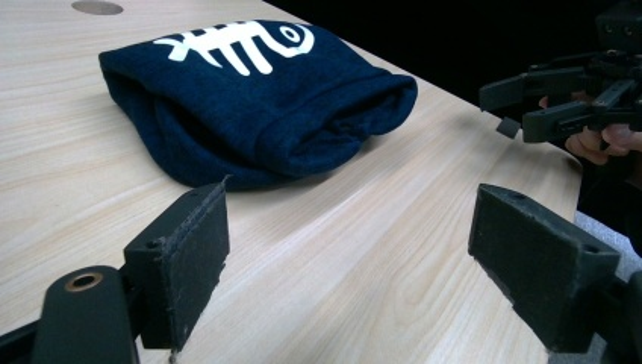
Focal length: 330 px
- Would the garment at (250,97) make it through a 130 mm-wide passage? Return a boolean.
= False
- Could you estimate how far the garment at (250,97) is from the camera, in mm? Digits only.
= 221
